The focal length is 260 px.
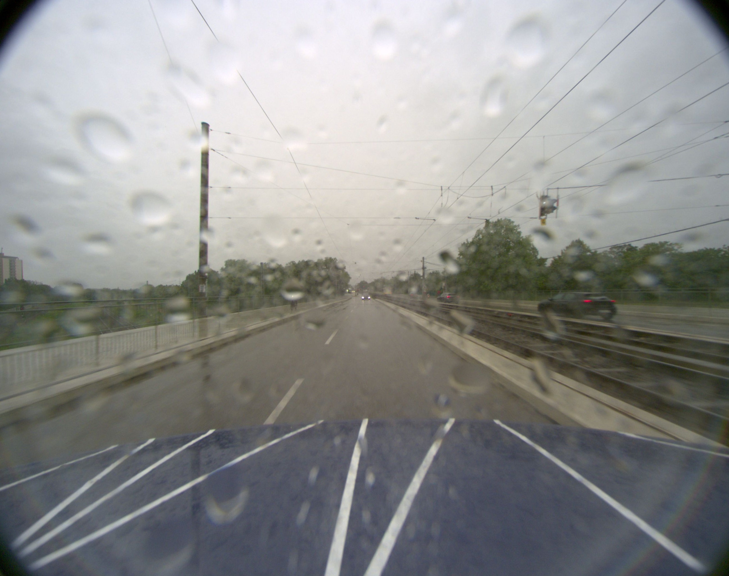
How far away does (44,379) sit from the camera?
4784mm

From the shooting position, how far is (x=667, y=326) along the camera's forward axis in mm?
11067

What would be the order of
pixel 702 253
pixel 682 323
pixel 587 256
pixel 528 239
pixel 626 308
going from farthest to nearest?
pixel 702 253 > pixel 587 256 > pixel 528 239 > pixel 682 323 > pixel 626 308

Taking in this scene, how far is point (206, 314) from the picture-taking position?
14659mm

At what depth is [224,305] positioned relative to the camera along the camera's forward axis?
54.2 feet

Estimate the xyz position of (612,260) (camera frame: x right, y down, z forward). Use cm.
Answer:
(7230, -884, 7499)

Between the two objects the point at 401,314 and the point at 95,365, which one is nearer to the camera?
the point at 95,365

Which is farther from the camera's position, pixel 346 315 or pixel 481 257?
pixel 481 257

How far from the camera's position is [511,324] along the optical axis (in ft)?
36.8

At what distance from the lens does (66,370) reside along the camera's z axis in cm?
523

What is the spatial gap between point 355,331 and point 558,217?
13.1 meters

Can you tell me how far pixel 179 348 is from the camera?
723cm

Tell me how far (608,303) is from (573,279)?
4775 cm

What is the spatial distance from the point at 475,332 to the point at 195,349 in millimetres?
9195

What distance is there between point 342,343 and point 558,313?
13.4 meters

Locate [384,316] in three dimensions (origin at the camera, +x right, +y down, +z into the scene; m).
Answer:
(1.16, 1.62, 16.24)

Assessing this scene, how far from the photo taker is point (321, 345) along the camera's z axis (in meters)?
7.96

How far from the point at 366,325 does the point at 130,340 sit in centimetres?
876

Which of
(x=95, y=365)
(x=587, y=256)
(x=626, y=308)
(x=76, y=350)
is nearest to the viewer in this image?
(x=95, y=365)

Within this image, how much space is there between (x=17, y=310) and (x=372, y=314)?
49.2 ft

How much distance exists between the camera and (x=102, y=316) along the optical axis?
29.2 ft

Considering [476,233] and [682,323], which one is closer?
[682,323]

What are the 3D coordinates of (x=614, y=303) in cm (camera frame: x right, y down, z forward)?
(1148, 58, 1183)
